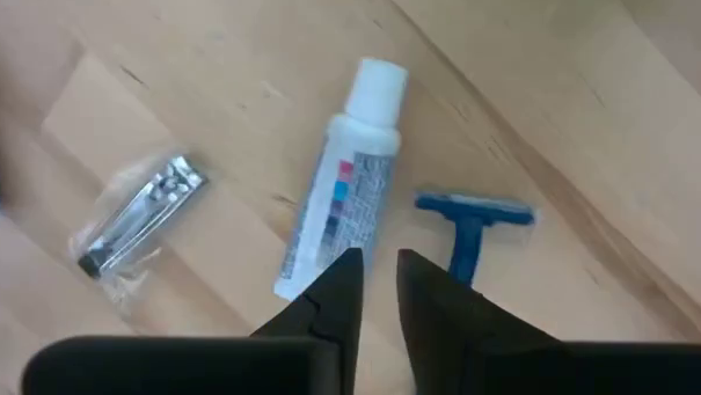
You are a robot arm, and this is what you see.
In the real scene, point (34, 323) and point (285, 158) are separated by 16.2 centimeters, point to point.
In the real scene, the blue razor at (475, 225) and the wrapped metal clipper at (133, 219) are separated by 13.3 centimeters, point to point.
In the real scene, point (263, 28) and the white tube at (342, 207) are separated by 6.9 centimeters, point to point.
